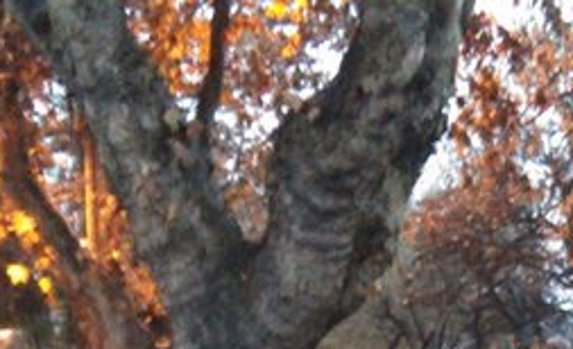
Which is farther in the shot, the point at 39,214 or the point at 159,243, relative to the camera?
the point at 39,214

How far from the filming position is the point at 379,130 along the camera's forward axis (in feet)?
25.4

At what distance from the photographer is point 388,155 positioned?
7.82 metres

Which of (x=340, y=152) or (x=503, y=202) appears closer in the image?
(x=340, y=152)

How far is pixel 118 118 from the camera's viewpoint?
323 inches

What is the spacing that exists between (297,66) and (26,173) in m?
2.96

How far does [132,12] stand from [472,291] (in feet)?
67.1

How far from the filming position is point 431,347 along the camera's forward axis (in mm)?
43412

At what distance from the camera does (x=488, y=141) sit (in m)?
12.3

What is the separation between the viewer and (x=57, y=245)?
1546 centimetres

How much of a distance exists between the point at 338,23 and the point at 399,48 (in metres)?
5.38

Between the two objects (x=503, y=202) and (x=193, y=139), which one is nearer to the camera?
(x=193, y=139)

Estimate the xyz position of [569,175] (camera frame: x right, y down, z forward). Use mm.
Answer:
(4828, 22, 24793)

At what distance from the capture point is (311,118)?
792 centimetres

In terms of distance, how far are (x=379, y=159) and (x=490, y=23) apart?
444 cm

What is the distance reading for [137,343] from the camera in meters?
16.2

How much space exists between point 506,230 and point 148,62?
2127cm

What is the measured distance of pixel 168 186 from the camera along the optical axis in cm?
818

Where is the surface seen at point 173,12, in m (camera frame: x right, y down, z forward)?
(-1.06, -1.52, 14.00)

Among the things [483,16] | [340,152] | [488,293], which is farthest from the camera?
[488,293]

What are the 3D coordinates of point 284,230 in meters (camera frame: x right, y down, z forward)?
(-0.01, 0.30, 7.92)

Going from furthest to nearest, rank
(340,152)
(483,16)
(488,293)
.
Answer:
(488,293) → (483,16) → (340,152)

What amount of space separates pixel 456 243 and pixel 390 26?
22.0 metres
